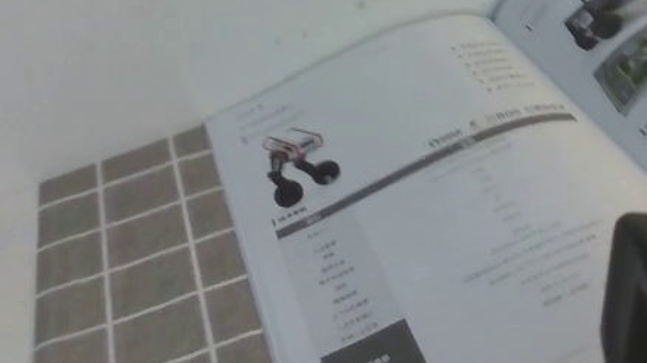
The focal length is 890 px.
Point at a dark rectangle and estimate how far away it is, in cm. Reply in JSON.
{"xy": [384, 359], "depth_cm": 41.1}
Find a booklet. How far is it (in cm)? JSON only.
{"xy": [430, 185], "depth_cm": 49.4}
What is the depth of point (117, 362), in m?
0.452
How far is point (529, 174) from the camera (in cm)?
47.9
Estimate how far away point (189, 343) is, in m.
0.451
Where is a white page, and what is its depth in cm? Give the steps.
Position in the image: (446, 266)
Edge pixels: (252, 281), (639, 170)
Size in the image = sqrt((639 - 252)**2 + (281 - 170)**2) = 403 px
True size ~ 21.4 cm
Distance = focal length * true size / size in the image = 890 * 21.4 / 403 = 47.3 cm
